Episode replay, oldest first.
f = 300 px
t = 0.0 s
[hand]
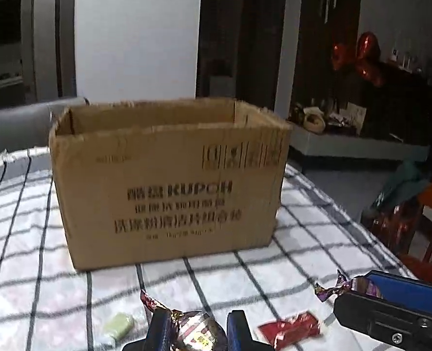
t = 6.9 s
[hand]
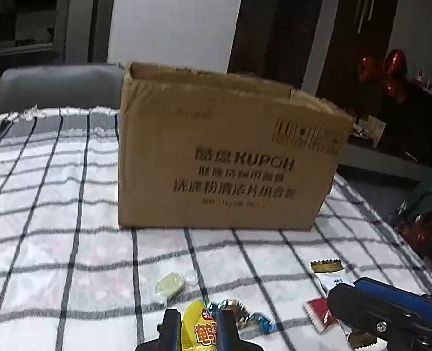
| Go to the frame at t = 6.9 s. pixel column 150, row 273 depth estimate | 25.0 cm |
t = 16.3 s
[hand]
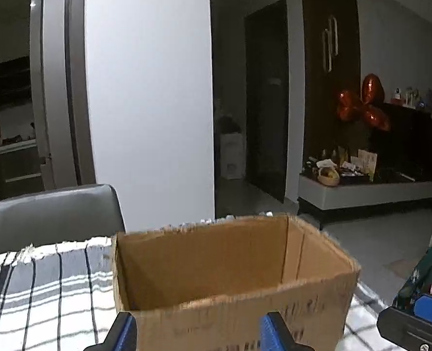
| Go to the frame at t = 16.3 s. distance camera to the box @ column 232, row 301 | 21.8 cm |
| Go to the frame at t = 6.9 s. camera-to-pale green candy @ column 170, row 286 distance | 23.0 cm |
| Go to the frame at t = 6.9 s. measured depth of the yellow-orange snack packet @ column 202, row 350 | 11.1 cm |
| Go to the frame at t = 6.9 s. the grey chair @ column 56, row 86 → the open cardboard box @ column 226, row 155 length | 61.5 cm |
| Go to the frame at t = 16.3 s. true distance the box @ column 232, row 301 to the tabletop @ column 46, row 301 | 38.0 cm |
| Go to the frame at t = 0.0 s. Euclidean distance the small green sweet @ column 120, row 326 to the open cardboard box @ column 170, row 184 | 13.7 cm |
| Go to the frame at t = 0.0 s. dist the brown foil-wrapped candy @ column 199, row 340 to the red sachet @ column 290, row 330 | 15.2 cm |
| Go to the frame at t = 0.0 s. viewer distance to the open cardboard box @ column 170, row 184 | 27.8 cm |
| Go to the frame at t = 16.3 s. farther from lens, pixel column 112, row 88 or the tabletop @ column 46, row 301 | pixel column 112, row 88 |
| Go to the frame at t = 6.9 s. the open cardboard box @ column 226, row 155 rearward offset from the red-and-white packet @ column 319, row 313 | 5.3 cm |
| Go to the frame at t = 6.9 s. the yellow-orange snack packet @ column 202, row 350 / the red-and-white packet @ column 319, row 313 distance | 16.0 cm |
